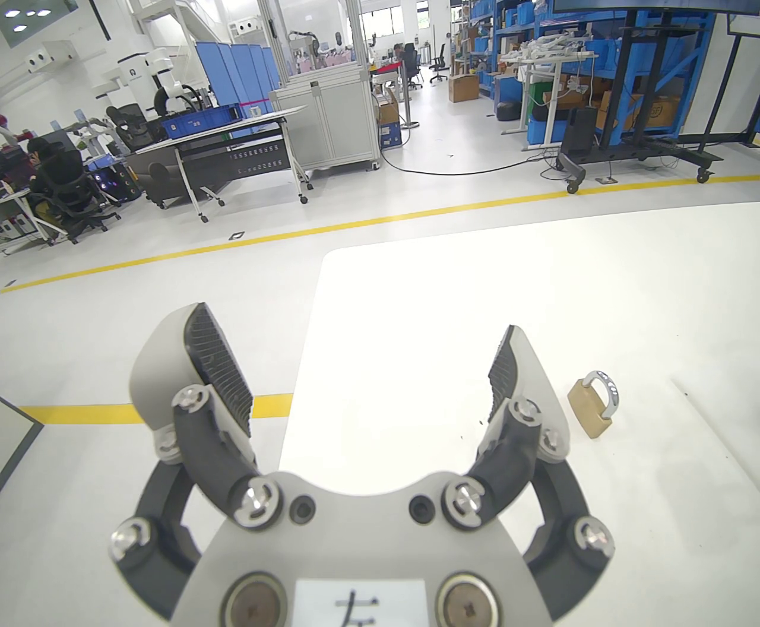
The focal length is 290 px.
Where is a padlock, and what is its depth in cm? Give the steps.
Position in the image: (591, 404)
Edges: (581, 379), (610, 424)
Size in the image = sqrt((610 - 581)**2 + (424 - 379)**2) = 54 px
Actual size ~ 4.3 cm
Depth = focal length * actual size / size in the image = 290 * 4.3 / 54 = 23.1 cm
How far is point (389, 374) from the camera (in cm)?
33.8
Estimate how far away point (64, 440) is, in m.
1.268
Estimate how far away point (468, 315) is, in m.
0.381
